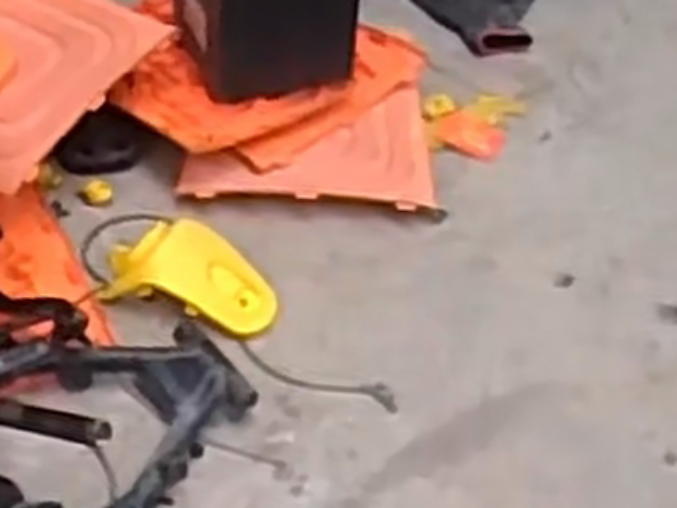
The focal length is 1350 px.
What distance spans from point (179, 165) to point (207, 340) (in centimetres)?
27.5

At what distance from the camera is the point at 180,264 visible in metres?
1.297

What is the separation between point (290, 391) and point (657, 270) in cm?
40.1

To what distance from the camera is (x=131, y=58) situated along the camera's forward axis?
1.447m

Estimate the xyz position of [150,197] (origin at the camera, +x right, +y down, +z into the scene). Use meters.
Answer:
(-0.209, -0.062, 1.483)

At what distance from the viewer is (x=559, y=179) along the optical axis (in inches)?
58.10

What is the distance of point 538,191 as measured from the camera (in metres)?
1.463

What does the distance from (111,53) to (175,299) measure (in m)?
0.316

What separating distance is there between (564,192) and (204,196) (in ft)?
1.241

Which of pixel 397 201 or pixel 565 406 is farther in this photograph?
pixel 397 201

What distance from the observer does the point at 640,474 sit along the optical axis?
47.46 inches

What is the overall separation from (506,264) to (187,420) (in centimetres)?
39.5

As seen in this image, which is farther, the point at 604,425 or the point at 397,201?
the point at 397,201

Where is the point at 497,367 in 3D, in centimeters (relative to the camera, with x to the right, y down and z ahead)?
(14.9, 10.8, 130.3)

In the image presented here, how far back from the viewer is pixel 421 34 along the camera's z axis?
166.5 centimetres

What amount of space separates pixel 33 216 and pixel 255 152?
9.59 inches

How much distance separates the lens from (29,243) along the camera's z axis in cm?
133.9

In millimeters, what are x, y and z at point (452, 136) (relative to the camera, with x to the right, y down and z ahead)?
(123, -129, 1516)

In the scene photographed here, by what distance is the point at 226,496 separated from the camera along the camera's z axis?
1.157 metres

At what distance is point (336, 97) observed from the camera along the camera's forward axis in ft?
4.855
